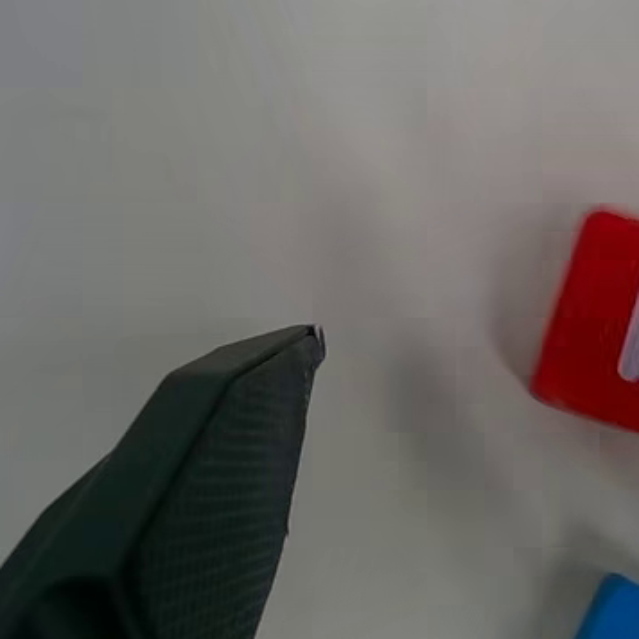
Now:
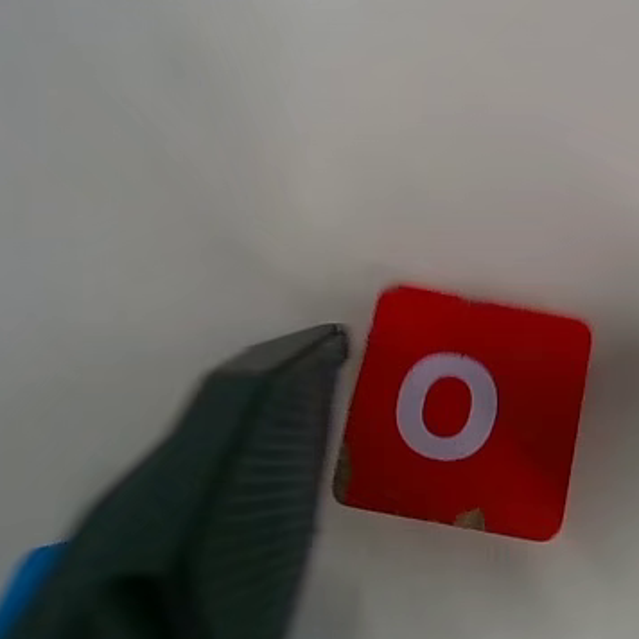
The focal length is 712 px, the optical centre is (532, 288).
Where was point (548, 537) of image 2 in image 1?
moved
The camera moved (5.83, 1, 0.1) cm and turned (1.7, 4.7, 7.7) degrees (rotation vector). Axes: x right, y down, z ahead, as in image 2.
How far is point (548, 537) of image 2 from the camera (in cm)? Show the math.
In image 1: it moved, so can't triangulate
Estimated depth ≈ 9.6 cm
